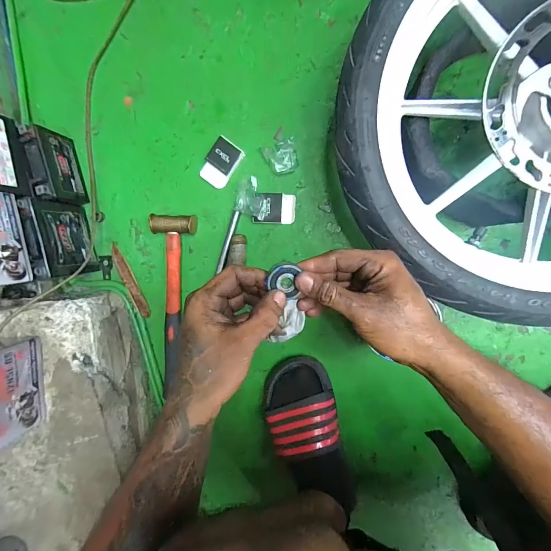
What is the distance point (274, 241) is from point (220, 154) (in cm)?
16.1

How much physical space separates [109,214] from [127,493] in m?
0.428

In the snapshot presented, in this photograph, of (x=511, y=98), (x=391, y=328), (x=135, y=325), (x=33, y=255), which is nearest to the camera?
(x=391, y=328)

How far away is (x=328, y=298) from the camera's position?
10.07 inches

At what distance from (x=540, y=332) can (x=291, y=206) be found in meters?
0.429

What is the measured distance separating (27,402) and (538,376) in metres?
0.742

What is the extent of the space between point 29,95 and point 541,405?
78.3cm

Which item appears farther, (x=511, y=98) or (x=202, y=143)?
(x=202, y=143)

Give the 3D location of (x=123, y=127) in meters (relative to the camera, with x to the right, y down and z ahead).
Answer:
(-0.254, -0.248, 0.513)

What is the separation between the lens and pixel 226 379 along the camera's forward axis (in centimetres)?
24.2

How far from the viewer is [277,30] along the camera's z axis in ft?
1.558

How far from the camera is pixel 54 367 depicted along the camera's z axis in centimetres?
44.6

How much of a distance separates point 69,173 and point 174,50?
0.858ft

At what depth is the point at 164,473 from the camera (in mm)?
245

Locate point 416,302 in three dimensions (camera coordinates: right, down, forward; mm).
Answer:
(113, 22, 244)

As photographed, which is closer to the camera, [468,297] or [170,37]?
[468,297]

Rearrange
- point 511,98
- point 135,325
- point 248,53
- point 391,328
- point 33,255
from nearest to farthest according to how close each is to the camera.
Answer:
point 391,328, point 511,98, point 33,255, point 248,53, point 135,325

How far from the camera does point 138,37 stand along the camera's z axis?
1.636 ft

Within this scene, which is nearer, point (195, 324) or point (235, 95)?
point (195, 324)

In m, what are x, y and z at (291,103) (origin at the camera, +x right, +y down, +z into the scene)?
(0.025, -0.269, 0.480)

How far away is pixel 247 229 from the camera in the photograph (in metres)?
0.499

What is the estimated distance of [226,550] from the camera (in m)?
0.191

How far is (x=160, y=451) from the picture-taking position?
246 mm
